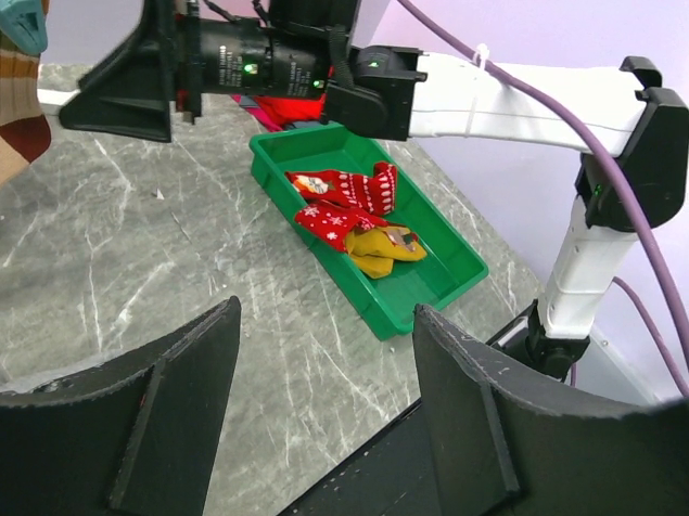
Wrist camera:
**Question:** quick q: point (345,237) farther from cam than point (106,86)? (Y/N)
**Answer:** Y

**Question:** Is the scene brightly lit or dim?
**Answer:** Brightly and fairly evenly lit

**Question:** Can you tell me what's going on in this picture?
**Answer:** A wrist camera looks past dark gripper jaws at a grey marbled surface, where a white and black robot arm reaches over a green bin holding red and yellow patterned fabric items.

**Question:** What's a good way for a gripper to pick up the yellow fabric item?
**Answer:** Pinch a raised fold and lift gently

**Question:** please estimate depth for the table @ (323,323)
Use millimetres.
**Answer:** about 572 millimeters

